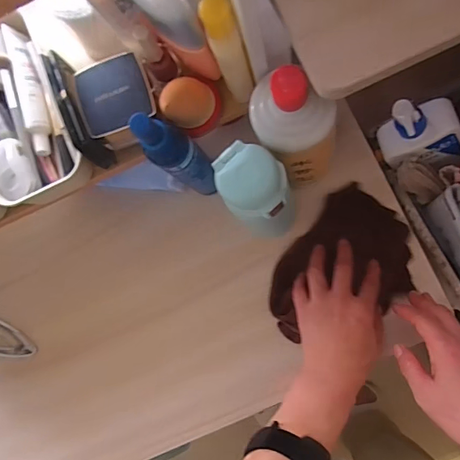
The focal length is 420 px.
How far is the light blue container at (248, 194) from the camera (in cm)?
43.1
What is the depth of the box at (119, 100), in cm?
39.6
